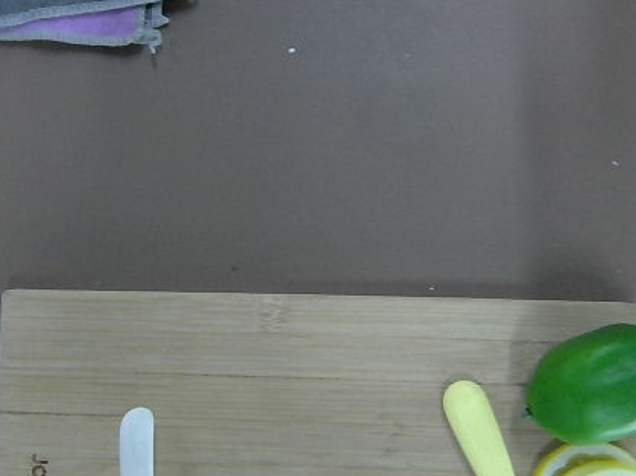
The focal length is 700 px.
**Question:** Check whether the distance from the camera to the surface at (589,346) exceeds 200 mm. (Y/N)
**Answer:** Y

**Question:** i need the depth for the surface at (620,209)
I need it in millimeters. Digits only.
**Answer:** 370

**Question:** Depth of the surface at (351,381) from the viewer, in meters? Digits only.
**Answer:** 0.356

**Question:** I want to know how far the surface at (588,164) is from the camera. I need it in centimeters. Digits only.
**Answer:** 37.2

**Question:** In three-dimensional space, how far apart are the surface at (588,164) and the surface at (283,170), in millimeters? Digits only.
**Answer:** 161

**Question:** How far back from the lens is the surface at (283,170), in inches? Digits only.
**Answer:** 14.9

